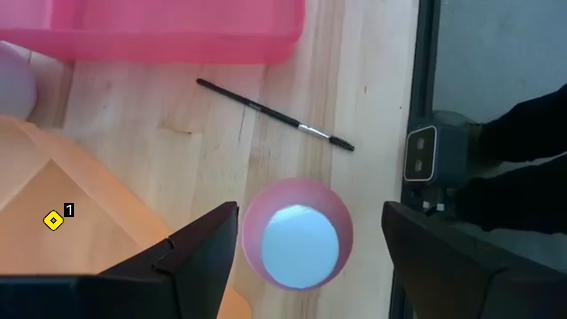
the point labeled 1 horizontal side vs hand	Left
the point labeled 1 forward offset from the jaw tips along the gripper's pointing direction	128mm
